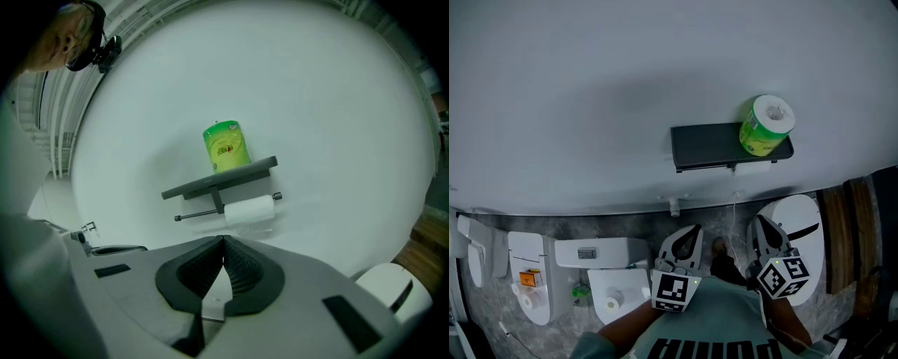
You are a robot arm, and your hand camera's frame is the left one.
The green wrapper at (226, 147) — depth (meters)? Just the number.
0.209

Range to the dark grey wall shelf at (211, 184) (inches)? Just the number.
8.7

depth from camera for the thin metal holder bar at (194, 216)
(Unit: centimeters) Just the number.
26.5

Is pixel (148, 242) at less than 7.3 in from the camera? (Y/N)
N

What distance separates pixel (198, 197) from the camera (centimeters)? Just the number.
33.6

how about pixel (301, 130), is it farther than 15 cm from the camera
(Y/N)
Y

